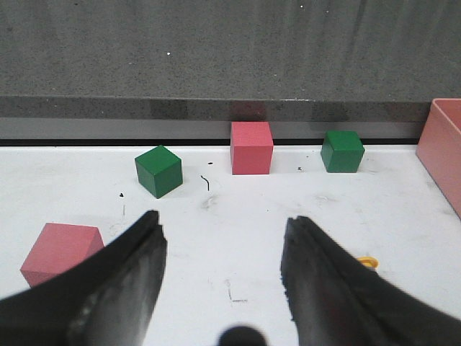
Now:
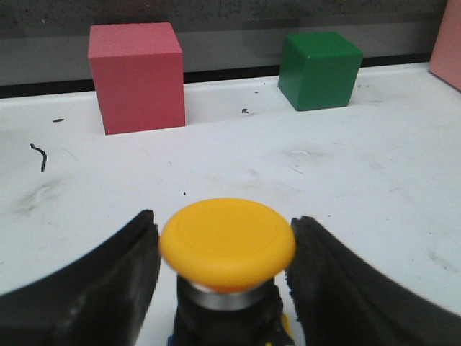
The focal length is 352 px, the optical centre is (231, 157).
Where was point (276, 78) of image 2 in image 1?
[320, 148]
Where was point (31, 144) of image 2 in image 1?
[201, 175]
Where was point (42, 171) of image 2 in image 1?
[208, 190]
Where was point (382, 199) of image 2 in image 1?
[355, 227]
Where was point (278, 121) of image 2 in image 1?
[316, 177]
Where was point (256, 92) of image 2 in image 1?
[307, 156]
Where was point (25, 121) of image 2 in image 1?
[196, 162]
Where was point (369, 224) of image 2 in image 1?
[345, 237]
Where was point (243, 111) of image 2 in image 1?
[299, 168]
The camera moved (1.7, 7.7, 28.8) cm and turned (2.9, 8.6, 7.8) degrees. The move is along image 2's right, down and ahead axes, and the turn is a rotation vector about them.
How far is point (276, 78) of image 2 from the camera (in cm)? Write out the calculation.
Same point in image 1: (320, 148)
Lens distortion: small
Without the rotation = (320, 148) rotated by (-2.9, -8.6, -7.8) degrees = (265, 158)
Parallax in y = 158 - 78 = 80 px
Pixels from centre = 158 - 157 = 1 px
Depth = (focal length * move down - pixels from centre * move ahead) / parallax = (352 * 7.7 - 1 * 28.8) / 80 = (2710.4 - 28.8) / 80 = 2681.6 / 80 = 33.5 cm
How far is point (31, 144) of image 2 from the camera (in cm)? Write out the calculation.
Same point in image 1: (201, 175)
Lens distortion: small
Without the rotation = (201, 175) rotated by (-2.9, -8.6, -7.8) degrees = (151, 201)
Parallax in x = 151 - 31 = 120 px
Pixels from centre = 151 - 231 = -80 px
Depth = (focal length * move right - pixels from centre * move ahead) / parallax = (352 * 1.7 - (-80) * 28.8) / 120 = (598.4 - (-2304)) / 120 = 2902.4 / 120 = 24.2 cm
